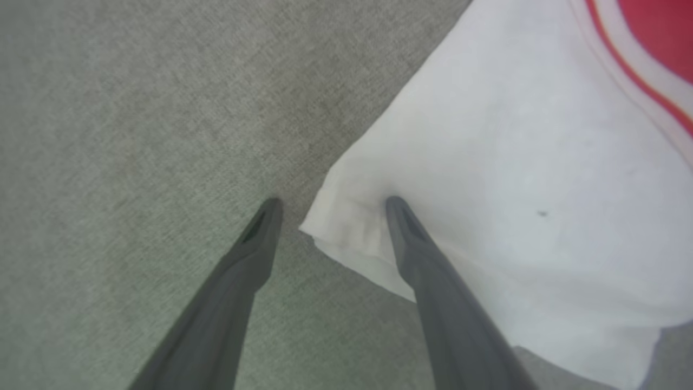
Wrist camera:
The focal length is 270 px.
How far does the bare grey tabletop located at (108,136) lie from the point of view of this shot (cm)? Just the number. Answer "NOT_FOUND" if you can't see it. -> 9.8
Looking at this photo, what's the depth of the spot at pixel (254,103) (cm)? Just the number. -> 9.3
